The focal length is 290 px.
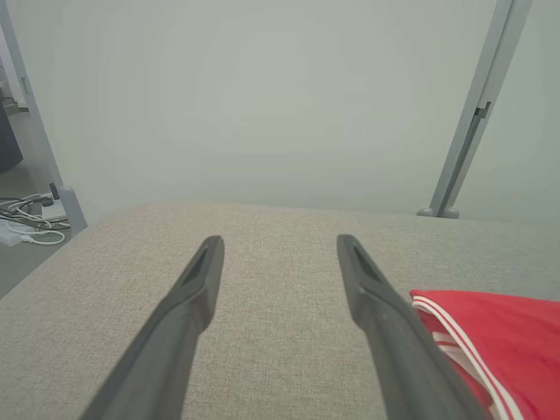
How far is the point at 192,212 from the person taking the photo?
16.69 inches

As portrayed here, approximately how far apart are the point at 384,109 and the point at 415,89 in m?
0.073

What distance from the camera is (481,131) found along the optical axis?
25.11 inches

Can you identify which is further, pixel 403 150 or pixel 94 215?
pixel 94 215

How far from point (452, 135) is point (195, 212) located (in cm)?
59.1

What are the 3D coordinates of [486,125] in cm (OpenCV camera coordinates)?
(47.1, -19.3, 63.2)

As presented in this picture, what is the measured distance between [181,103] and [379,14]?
445 millimetres

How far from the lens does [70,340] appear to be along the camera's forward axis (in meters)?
0.226

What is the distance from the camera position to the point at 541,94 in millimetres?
590

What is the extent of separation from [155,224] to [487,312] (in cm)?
38.1

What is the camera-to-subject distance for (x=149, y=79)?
624 mm

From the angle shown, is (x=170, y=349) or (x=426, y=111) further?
(x=426, y=111)

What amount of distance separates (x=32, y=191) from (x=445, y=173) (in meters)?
1.699

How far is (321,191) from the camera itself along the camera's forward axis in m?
0.721

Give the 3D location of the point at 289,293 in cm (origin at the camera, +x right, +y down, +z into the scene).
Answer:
(1.0, 8.0, 26.9)

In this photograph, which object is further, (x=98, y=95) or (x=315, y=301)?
(x=98, y=95)

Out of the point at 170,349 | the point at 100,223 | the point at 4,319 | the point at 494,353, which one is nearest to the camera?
the point at 170,349

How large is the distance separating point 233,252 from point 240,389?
158 mm

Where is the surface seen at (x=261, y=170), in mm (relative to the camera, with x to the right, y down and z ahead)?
(-45, -98, 704)

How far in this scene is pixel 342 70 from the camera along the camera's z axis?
0.595m

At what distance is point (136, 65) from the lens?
0.613 m

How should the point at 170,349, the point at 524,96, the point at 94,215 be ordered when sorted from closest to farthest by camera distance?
the point at 170,349 < the point at 524,96 < the point at 94,215

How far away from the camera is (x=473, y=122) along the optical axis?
2.081ft
